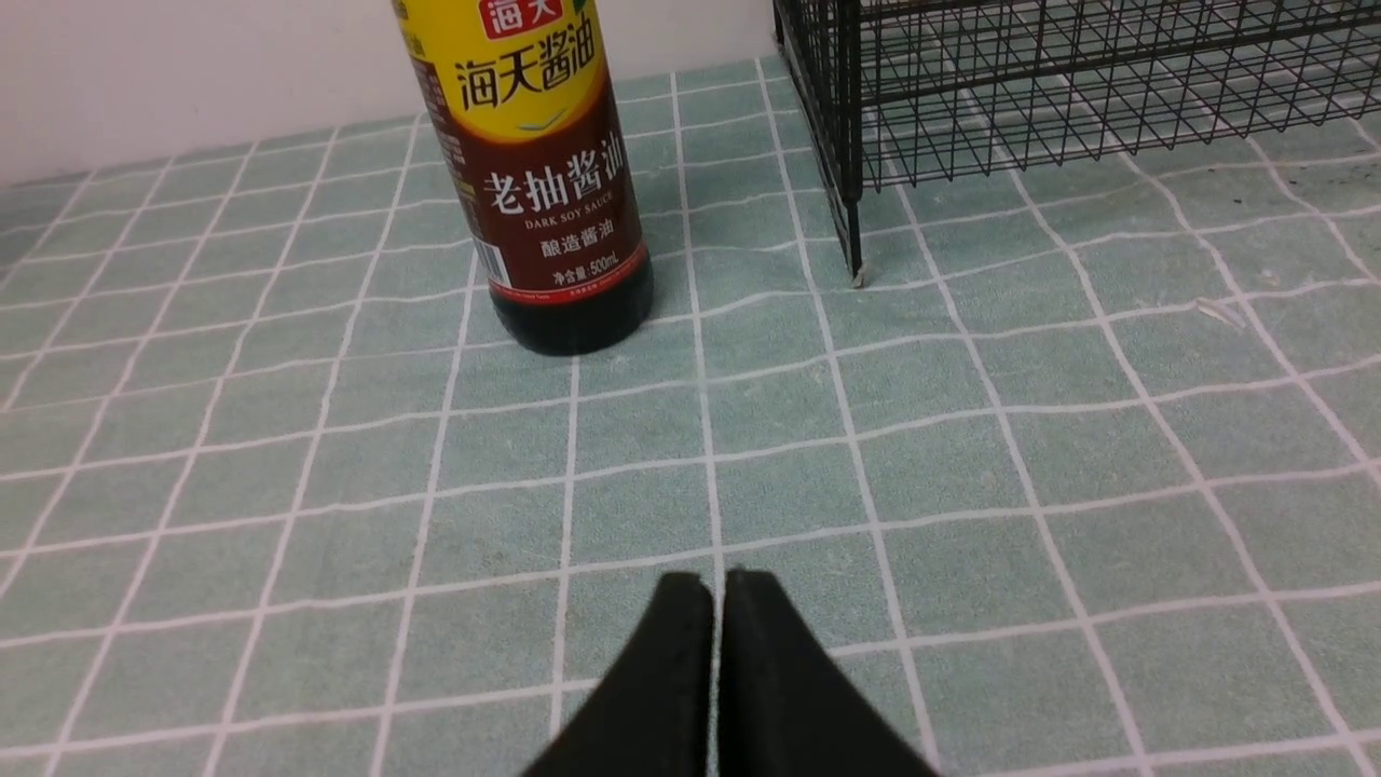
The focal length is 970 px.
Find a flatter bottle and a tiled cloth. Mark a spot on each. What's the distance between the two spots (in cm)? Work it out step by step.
Flatter bottle: pixel (510, 66), depth ≈ 28.4 cm
Tiled cloth: pixel (1042, 473), depth ≈ 30.2 cm
Offset in the image plane ≈ 20.0 cm
Depth offset = 30.2 - 28.4 = 1.8 cm
Total distance = √(offset in the image plane² + depth offset²) = √(20.0² + 1.8²) = 20.1 cm
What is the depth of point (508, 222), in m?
0.327
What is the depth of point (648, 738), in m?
0.078
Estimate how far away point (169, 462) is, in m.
0.358
